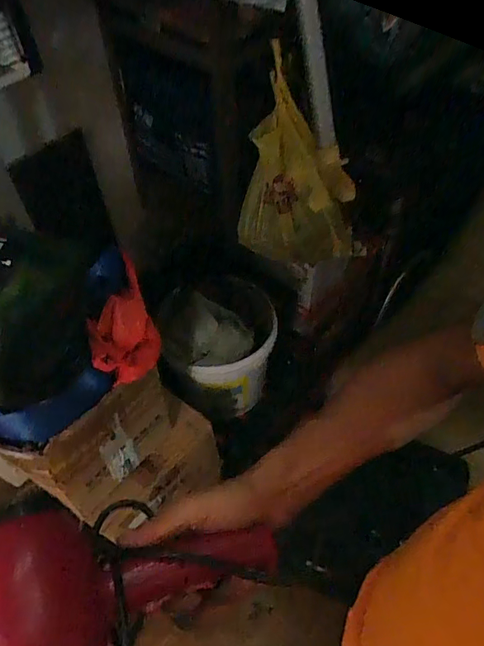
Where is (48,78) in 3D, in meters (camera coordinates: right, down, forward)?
(-0.282, -0.357, 0.681)

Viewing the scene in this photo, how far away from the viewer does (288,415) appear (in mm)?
1585

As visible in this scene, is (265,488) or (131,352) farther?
(131,352)

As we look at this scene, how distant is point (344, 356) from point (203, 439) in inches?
28.74

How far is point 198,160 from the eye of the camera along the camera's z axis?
41.76 inches

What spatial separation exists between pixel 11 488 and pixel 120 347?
0.756 meters

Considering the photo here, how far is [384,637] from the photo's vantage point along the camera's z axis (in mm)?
480

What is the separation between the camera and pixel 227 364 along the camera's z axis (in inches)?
39.96

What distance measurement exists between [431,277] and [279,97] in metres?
1.076

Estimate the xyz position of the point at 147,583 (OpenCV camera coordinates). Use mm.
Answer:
(-71, 196, 351)

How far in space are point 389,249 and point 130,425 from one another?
104.0cm

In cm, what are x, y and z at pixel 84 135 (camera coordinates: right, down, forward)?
(-31.0, -36.8, 92.0)

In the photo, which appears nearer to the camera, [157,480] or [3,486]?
[157,480]

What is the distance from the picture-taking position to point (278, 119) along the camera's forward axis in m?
0.903

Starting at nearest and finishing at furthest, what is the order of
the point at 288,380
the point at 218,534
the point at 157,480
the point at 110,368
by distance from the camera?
1. the point at 218,534
2. the point at 110,368
3. the point at 157,480
4. the point at 288,380

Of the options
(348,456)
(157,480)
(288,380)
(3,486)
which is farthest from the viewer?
(288,380)

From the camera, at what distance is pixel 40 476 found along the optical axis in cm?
70.8

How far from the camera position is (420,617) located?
0.425 meters

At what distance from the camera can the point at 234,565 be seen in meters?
0.375

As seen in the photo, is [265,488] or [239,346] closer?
[265,488]

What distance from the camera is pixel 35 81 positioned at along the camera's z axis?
674mm

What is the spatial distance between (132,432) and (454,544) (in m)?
0.582

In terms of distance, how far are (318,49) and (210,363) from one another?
23.93 inches
